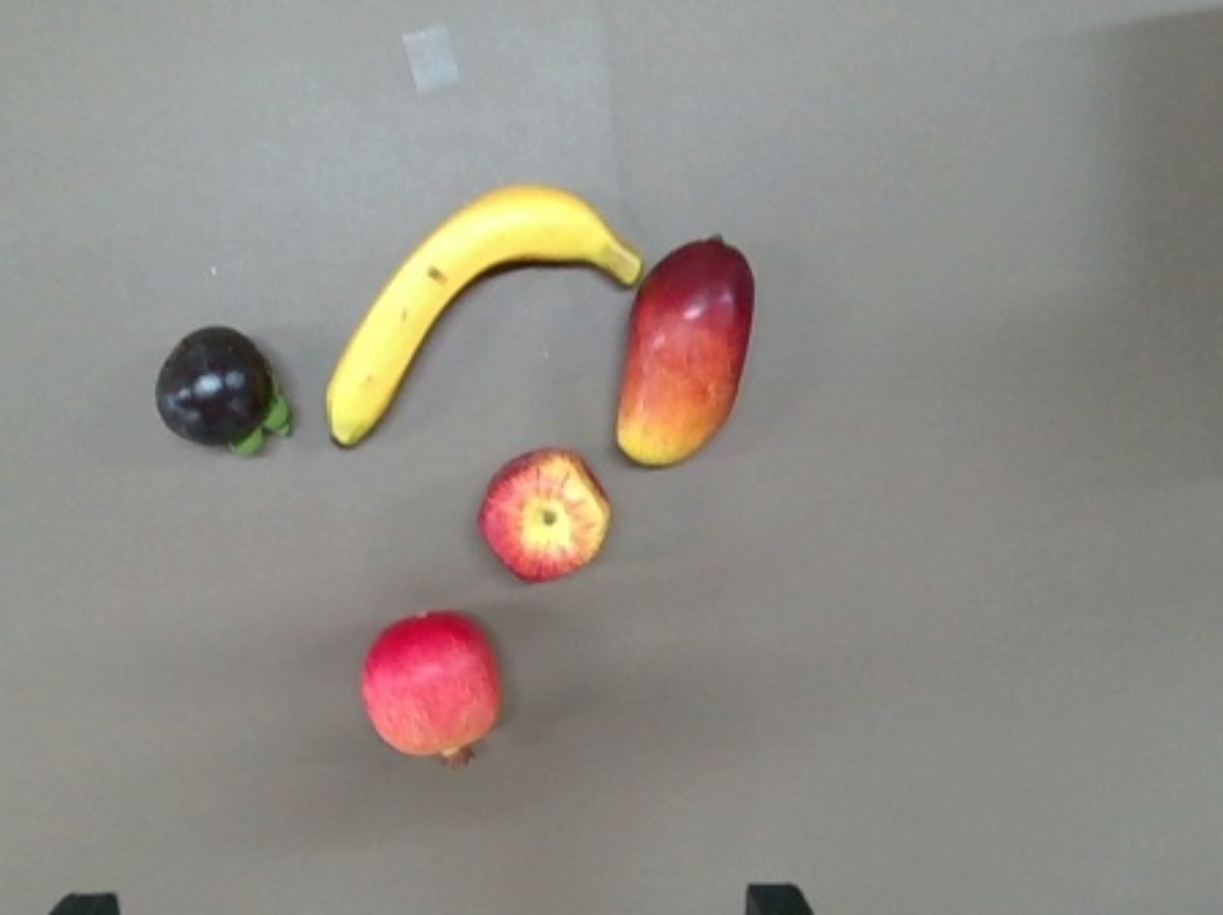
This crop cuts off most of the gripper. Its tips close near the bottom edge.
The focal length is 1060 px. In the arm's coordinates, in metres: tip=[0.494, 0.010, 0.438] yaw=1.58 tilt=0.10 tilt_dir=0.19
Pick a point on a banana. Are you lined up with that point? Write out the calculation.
Banana: pixel (513, 227)
Going straight down, the gripper lands at: (475, 480)
Error right in the picture ≈ 0.023 m
Error up in the picture ≈ 0.137 m
Picture right, in the arm's axes = (cos(yaw), sin(yaw)) = (cos(1.58), sin(1.58)) = (-0.009, 1.000)
Picture up, in the arm's axes = (-sin(yaw), cos(yaw)) = (-1.000, -0.009)
Move = error right * picture right + error up * picture up = 0.023 * (-0.009, 1.000) + 0.137 * (-1.000, -0.009) = (-0.137, 0.022) m
Goal = tip + move = (0.494, 0.010) + (-0.137, 0.022) = (0.357, 0.032) m
Distance to move = sqrt((-0.137)^2 + 0.022^2) = 0.139 m
Lined up (within 0.02 m)? 0.139 >= 0.02, so no
